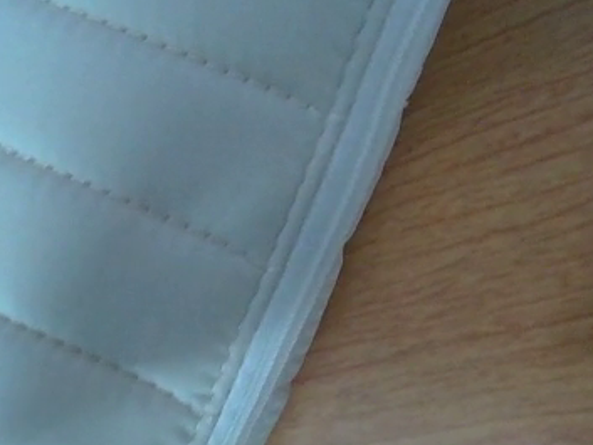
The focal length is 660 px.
### whether the point at (51, 175) is farther from the viewer than the point at (498, 212)
Return JSON.
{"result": false}

### whether the point at (489, 380) is farther from the viewer than the point at (224, 34)
Return JSON.
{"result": true}

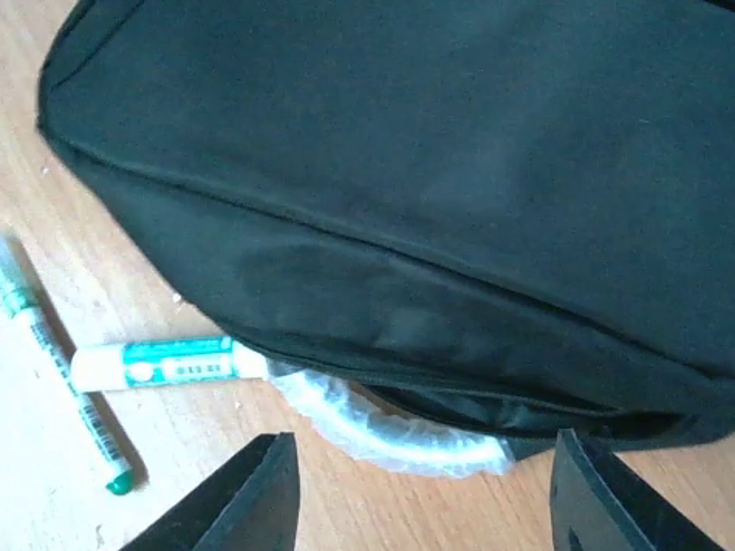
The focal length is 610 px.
### whether the point at (423, 468) is farther from the viewer than the point at (656, 70)
Return JSON.
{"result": true}

### whether the point at (633, 146) is farther from the viewer than the point at (311, 489)
Return JSON.
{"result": false}

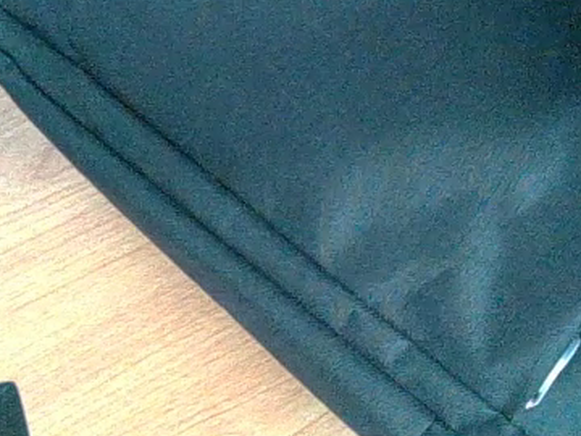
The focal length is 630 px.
### whether the point at (68, 296) is farther from the viewer than the point at (55, 94)
Return JSON.
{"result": true}

